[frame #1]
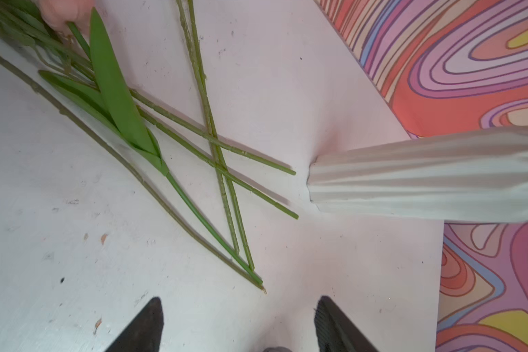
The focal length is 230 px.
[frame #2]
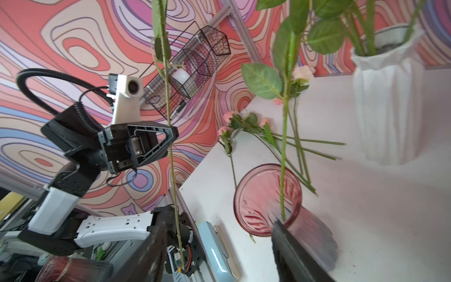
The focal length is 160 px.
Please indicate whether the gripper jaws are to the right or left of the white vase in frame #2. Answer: Left.
